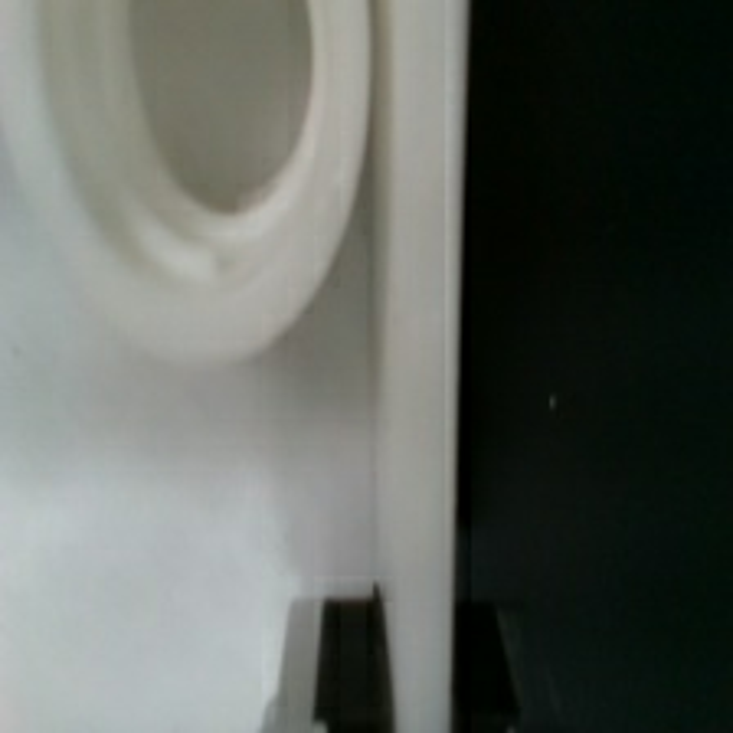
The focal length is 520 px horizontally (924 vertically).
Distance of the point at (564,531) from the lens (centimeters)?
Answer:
The distance between the lens and the point at (564,531) is 10.4 cm.
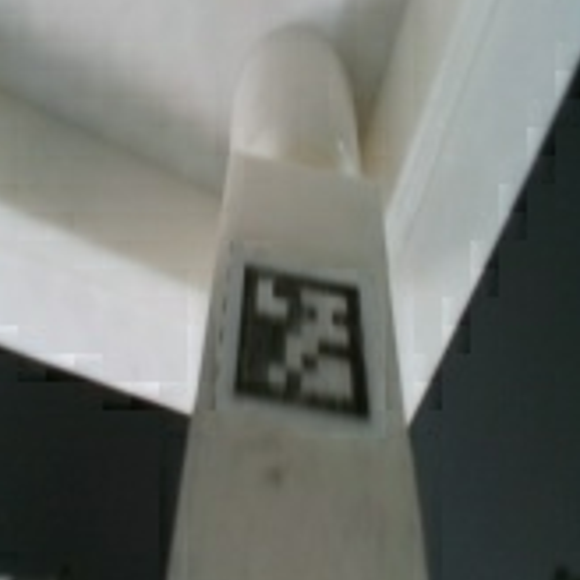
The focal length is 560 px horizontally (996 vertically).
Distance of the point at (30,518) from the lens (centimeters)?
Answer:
The distance between the lens and the point at (30,518) is 21.7 cm.
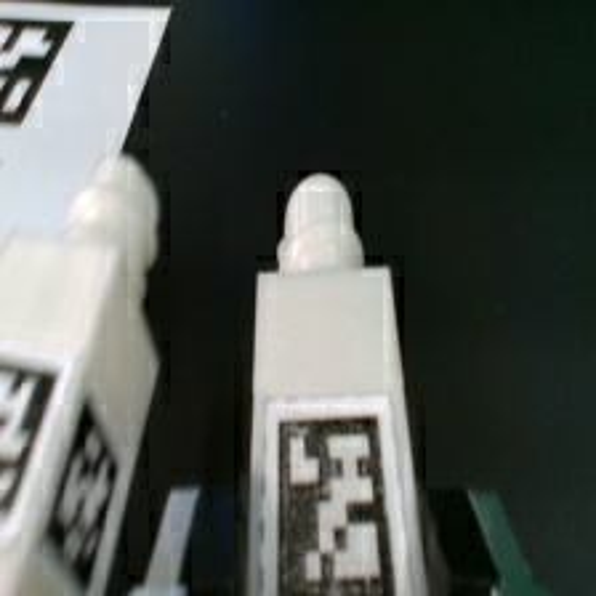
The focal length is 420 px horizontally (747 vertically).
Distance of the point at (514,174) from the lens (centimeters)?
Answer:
The distance between the lens and the point at (514,174) is 15.0 cm.
